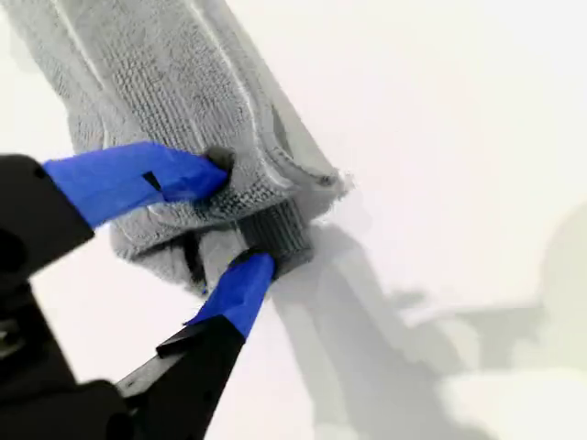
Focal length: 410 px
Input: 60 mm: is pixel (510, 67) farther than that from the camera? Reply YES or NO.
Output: YES
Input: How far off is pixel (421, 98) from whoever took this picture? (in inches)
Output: Around 4.7 in
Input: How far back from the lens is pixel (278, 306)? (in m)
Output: Around 0.165 m
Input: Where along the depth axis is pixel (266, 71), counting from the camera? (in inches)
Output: Around 5.7 in
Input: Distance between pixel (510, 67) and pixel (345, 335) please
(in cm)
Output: Around 10.1 cm
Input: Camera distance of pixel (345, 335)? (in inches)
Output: Around 6.0 in
